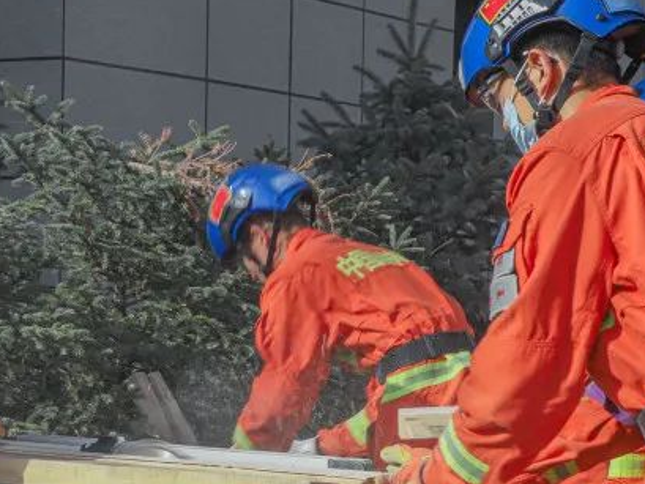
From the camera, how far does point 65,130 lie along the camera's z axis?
6277 mm

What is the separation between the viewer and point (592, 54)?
3.43m

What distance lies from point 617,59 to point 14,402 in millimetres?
2836

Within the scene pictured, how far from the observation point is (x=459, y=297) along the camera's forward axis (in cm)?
816

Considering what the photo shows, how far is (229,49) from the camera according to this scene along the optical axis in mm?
10185

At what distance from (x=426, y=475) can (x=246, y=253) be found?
7.19 ft

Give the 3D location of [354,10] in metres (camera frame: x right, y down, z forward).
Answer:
(0.22, -1.66, 11.40)

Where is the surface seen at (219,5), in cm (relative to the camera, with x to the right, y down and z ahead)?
(-66, -151, 1005)

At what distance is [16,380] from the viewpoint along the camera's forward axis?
5462mm

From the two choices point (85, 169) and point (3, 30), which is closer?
point (85, 169)

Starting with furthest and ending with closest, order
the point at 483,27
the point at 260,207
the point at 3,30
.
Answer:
1. the point at 3,30
2. the point at 260,207
3. the point at 483,27

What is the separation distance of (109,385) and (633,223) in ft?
10.5

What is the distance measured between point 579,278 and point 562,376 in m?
0.19

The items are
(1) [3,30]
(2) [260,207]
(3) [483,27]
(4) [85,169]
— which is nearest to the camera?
(3) [483,27]

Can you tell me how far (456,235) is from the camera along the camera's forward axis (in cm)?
826

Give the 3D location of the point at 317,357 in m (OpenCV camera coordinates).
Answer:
(-0.02, 0.37, 4.96)

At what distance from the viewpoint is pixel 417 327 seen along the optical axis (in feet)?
16.3

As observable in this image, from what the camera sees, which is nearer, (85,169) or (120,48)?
(85,169)

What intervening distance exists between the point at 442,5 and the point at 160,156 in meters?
6.22

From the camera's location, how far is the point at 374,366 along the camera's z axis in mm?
5070

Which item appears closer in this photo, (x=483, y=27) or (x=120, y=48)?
(x=483, y=27)

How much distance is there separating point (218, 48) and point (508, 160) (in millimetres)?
2494

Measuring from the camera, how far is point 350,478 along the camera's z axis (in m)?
3.47
